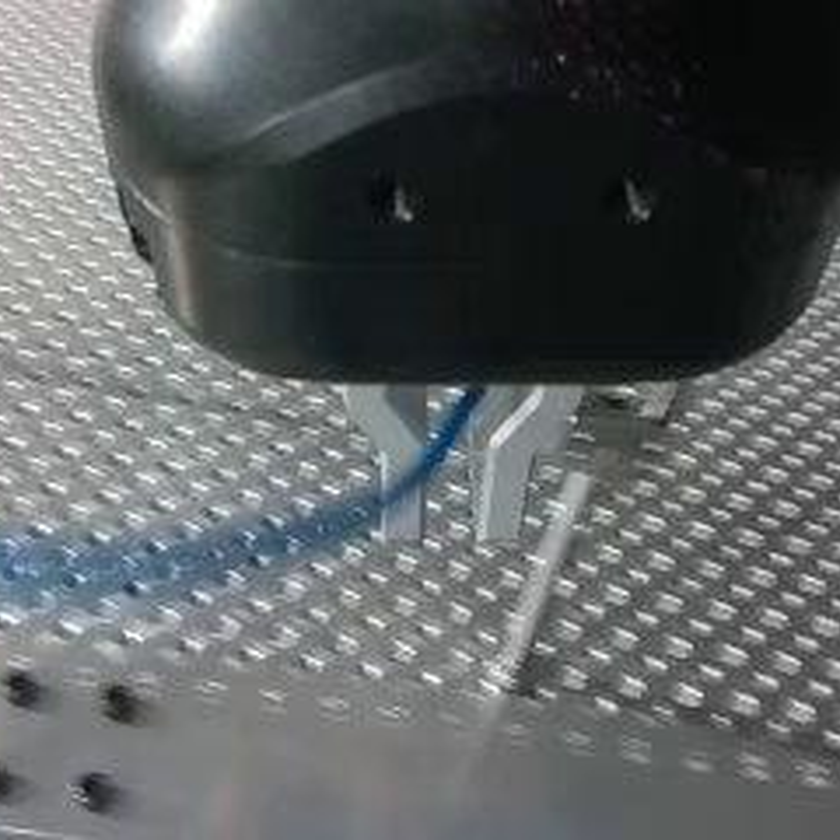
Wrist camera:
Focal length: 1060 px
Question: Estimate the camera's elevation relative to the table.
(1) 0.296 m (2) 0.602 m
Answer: (1) 0.296 m

